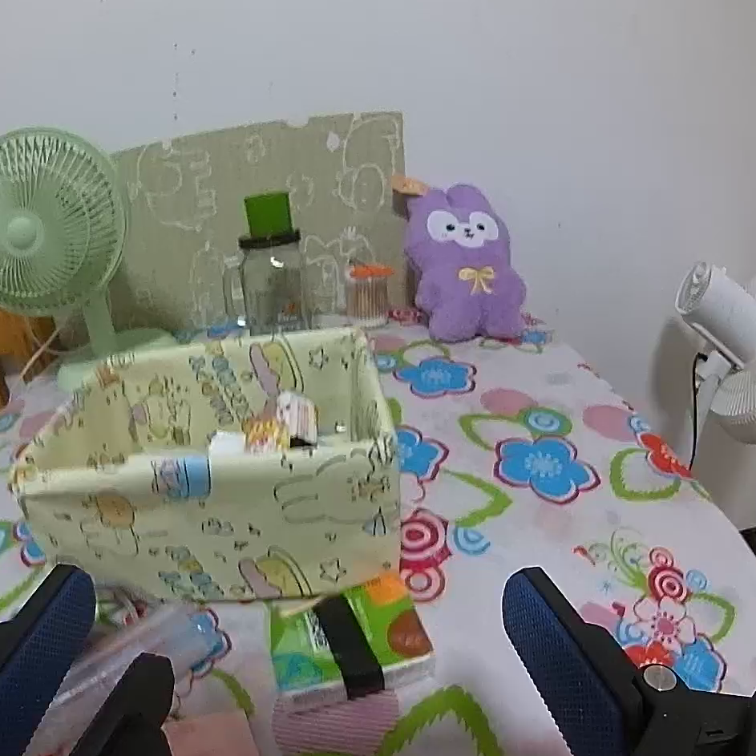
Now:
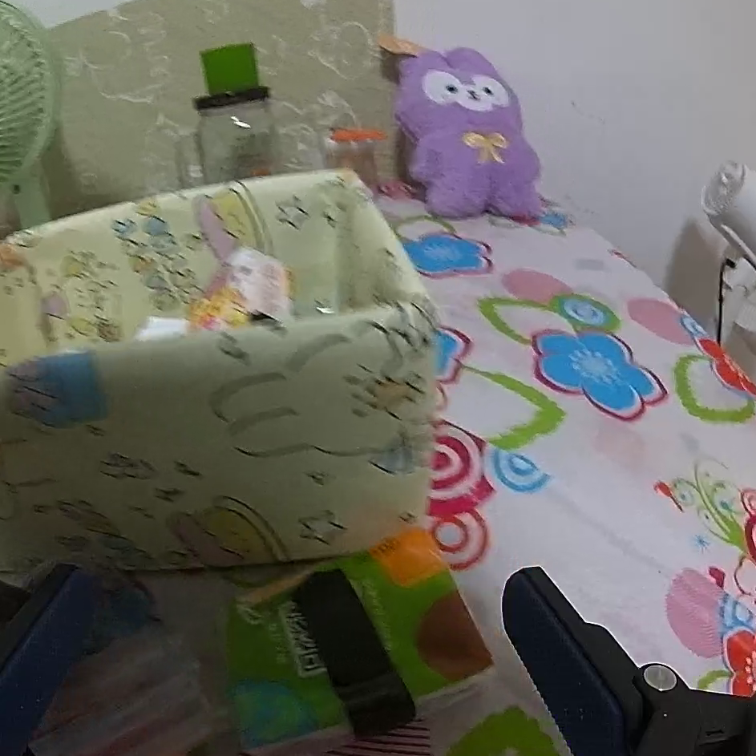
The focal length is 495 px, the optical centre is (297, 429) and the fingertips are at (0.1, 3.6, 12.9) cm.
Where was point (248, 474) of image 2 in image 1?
[289, 533]
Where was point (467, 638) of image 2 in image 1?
[418, 635]
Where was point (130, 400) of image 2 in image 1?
[225, 487]
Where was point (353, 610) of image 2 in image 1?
[348, 617]
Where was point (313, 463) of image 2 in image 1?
[328, 527]
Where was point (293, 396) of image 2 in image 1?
[317, 488]
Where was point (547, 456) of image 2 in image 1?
[493, 530]
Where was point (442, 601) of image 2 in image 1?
[404, 615]
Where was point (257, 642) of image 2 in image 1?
[289, 633]
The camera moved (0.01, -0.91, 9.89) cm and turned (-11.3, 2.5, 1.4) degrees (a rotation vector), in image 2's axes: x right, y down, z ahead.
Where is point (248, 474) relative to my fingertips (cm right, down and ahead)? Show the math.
Same point in image 1: (289, 533)
Lens distortion: too large to triangulate
Estimated depth ≈ 13.6 cm
Right of the camera = (x - centre x) × depth / focal length = (248 - 297) × 13.6 / 495 = -1.3 cm
Down from the camera = (y - centre y) × depth / focal length = (474 - 429) × 13.6 / 495 = 1.2 cm
From the fingertips = (right, down, depth) - fingertips = (-1.3, 1.2, 13.6) - (0.1, 3.6, 12.9) = (-1.4, -2.4, 0.7) cm
Between the fingers? no
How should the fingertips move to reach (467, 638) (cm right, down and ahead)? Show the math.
Same point in image 1: (418, 635)
Lens distortion: significant, but it mostly cancels in the depth
With the camera's turn undone = (418, 635) rotated by (11.3, -2.5, -1.4) degrees = (393, 524)
Parallax in y = 524 - 638 = -114 px
Pixels from centre = 524 - 429 = 95 px
Depth = (focal length × move down - pixels from centre × move ahead) / parallax = (495 × (-0.91) - 95 × 9.89) / (-114) = (-450.45 - 939.55) / (-114) = -1390 / (-114) = 12.2 cm
Right of the camera ≈ 4.7 cm
Down from the camera ≈ 5.8 cm
From the fingertips = (right, down, depth) - fingertips = (4.7, 5.8, 12.2) - (0.1, 3.6, 12.9) = (4.6, 2.2, -0.7) cm
Between the fingers? no
